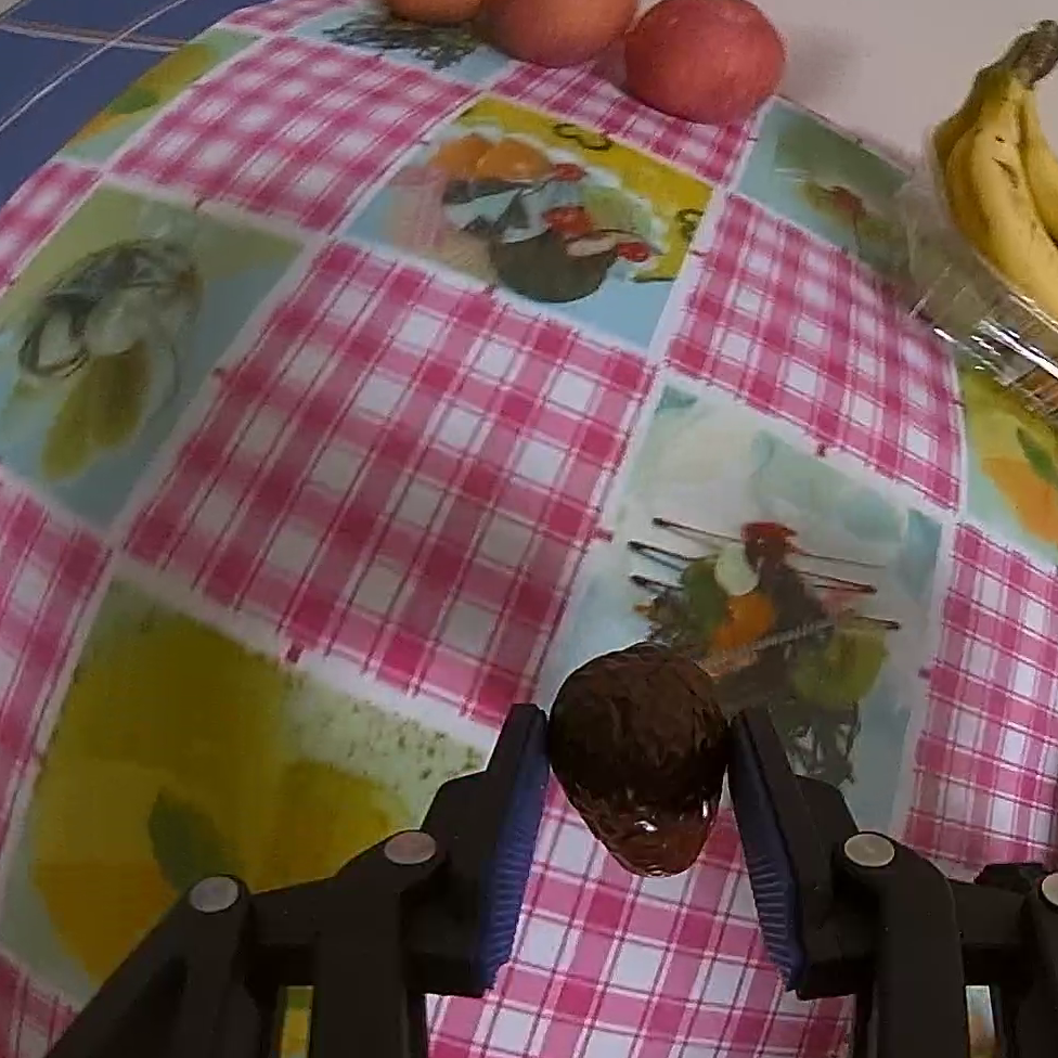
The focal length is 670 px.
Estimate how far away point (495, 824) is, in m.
0.076
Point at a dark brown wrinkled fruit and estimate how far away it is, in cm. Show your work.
Pixel: (636, 778)
Endpoints: (565, 795), (727, 727)
Size in pixels = sqrt((727 - 565)^2 + (795 - 727)^2) = 176 px
True size ≈ 3.1 cm
Depth = focal length * true size / size in pixels = 670 * 3.1 / 176 = 11.8 cm
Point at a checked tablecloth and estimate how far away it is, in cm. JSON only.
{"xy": [360, 479], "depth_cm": 17.3}
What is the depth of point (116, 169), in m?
0.178
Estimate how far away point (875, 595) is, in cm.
21.0
